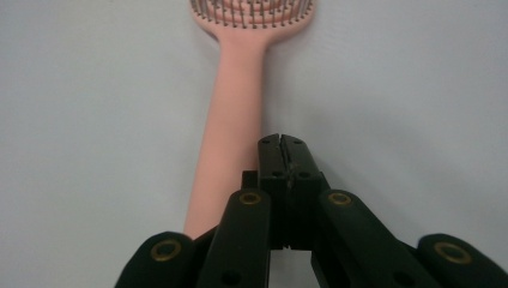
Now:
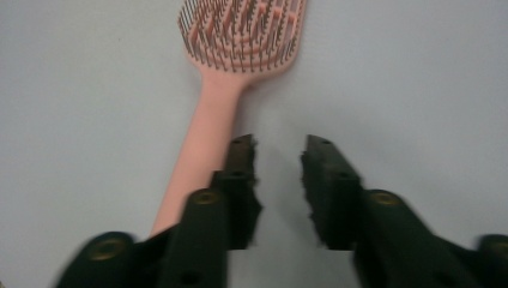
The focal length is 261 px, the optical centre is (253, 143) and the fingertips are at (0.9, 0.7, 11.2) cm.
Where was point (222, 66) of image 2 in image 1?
[239, 24]
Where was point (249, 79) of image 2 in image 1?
[272, 35]
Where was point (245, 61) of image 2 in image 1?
[263, 18]
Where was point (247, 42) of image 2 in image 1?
out of view
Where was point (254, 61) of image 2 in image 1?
[273, 17]
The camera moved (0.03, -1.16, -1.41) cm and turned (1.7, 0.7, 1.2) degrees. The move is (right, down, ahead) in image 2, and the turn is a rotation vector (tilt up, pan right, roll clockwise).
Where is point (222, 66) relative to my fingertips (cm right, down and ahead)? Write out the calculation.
In image 1: (239, 24)
Lens distortion: small
Without the rotation = (239, 24) rotated by (-1.7, -0.7, -1.2) degrees = (234, 33)
Disparity in y = 33 - 66 = -33 px
Pixels from centre = 33 - 143 = -110 px
Depth = (focal length * move down - pixels from centre * move ahead) / disparity = (261 * (-1.16) - (-110) * (-1.41)) / (-33) = (-302.76 - 155.1) / (-33) = -457.86 / (-33) = 13.9 cm
Right of the camera = (x - centre x) * depth / focal length = (222 - 253) * 13.9 / 261 = -1.7 cm
Down from the camera = (y - centre y) * depth / focal length = (66 - 143) * 13.9 / 261 = -4.1 cm
From the fingertips = (right, down, depth) - fingertips = (-1.7, -4.1, 13.9) - (0.9, 0.7, 11.2) = (-2.6, -4.8, 2.7) cm
Between the fingers? no
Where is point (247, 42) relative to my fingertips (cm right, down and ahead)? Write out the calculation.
In image 1: out of view, so can't triangulate
Estimated depth ≈ 15.3 cm
Right of the camera = (x - centre x) * depth / focal length = (247 - 253) * 15.3 / 261 = -0.4 cm
Down from the camera = (y - centre y) * depth / focal length = (42 - 143) * 15.3 / 261 = -5.9 cm
From the fingertips = (right, down, depth) - fingertips = (-0.4, -5.9, 15.3) - (0.9, 0.7, 11.2) = (-1.3, -6.6, 4.1) cm
Between the fingers? no
